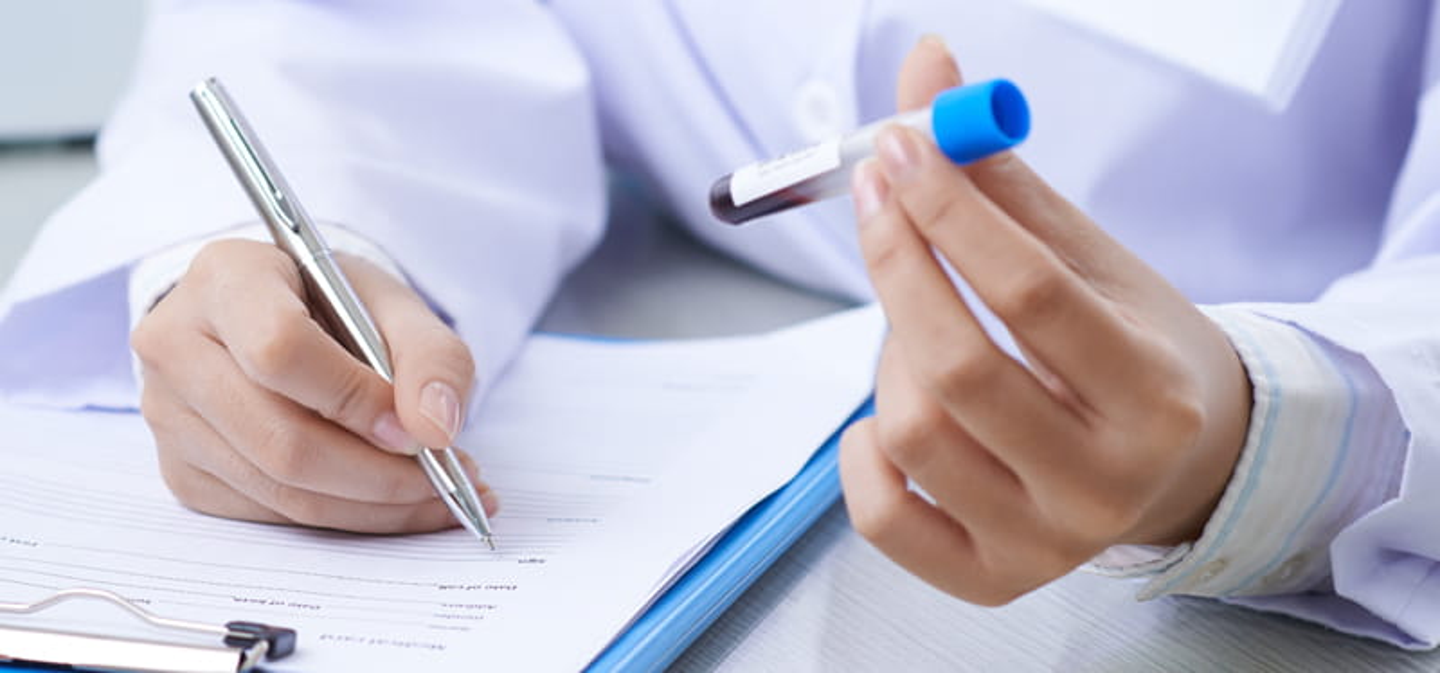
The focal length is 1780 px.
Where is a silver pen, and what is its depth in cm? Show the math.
Position in the image: (324, 279)
Edges: (202, 85), (494, 546)
Size in the image = √((494 - 202)² + (546 - 85)²) = 546 px
True size ≈ 15.3 cm
Distance from the camera = focal length · true size / size in the image = 1780 · 15.3 / 546 = 49.9 cm
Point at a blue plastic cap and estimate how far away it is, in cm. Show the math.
Position in the image: (980, 119)
Edges: (935, 132), (1028, 105)
Size in the image = √((1028 - 935)² + (132 - 105)²) = 97 px
True size ≈ 2.1 cm
Distance from the camera = focal length · true size / size in the image = 1780 · 2.1 / 97 = 38.5 cm
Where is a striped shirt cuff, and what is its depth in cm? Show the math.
Position in the image: (1284, 472)
Edges: (1208, 594), (1352, 353)
Size in the image = √((1352 - 1208)² + (594 - 353)²) = 281 px
True size ≈ 7.0 cm
Distance from the camera = focal length · true size / size in the image = 1780 · 7.0 / 281 = 44.3 cm
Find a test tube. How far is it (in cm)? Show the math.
Position in the image: (836, 159)
Edges: (710, 206), (1026, 105)
Size in the image = √((1026 - 710)² + (206 - 105)²) = 332 px
True size ≈ 7.6 cm
Distance from the camera = focal length · true size / size in the image = 1780 · 7.6 / 332 = 40.7 cm
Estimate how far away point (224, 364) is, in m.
0.505
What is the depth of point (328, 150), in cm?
64.3
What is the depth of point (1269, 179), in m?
0.645
